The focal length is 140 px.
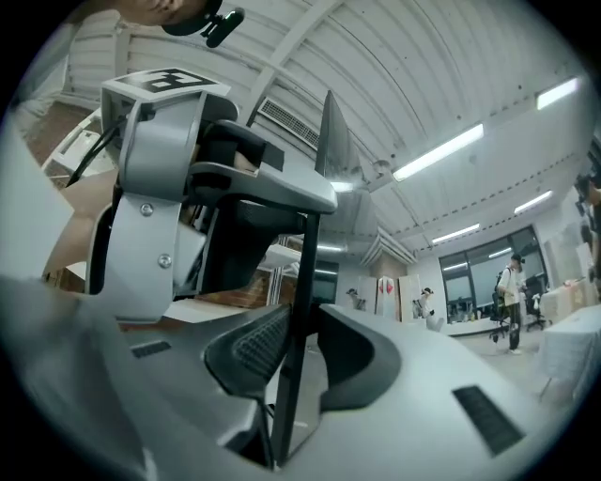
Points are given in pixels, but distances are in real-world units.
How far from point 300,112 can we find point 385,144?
1.087 m

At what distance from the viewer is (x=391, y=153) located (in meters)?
1.506

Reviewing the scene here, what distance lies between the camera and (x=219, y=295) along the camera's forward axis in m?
1.058

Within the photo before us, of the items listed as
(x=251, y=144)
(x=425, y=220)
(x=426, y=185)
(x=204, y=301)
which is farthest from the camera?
(x=425, y=220)

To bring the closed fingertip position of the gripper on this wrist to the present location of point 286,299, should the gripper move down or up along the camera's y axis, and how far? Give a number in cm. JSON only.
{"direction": "down", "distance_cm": 60.2}

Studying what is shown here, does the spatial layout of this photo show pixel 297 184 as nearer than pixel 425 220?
Yes

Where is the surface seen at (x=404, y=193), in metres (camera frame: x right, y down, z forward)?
(1.752, -0.754, 2.084)

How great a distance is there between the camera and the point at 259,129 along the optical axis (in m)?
1.191

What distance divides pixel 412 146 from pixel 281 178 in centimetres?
216.3

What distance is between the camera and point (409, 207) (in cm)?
233.5

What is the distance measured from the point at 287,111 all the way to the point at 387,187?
62.55 inches

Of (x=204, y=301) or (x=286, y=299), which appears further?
(x=286, y=299)

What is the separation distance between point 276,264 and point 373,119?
181.9cm

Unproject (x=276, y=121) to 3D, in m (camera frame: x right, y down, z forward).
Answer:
(-0.251, -1.110, 1.120)

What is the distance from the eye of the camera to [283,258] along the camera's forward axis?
0.931 m

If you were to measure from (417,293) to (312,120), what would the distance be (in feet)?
14.125

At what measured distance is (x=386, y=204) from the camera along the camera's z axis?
7.820ft

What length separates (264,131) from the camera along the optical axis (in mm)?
1223

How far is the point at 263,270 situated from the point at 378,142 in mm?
1992

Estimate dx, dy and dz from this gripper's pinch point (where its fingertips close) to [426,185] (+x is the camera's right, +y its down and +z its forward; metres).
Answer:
(2.042, -0.909, 1.699)

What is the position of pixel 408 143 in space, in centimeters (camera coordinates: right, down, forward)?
(131.2, -116.8, 131.1)

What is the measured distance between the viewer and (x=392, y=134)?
1.289 metres

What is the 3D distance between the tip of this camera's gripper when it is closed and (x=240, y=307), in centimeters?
129.1

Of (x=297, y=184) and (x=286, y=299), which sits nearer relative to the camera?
(x=297, y=184)

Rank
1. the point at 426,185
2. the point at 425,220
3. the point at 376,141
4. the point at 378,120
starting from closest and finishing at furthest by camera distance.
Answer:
the point at 378,120 < the point at 376,141 < the point at 426,185 < the point at 425,220

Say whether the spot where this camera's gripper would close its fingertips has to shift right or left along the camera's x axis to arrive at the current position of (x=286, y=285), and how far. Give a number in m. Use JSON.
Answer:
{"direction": "left", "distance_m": 0.164}

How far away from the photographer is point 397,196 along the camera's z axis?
7.125 ft
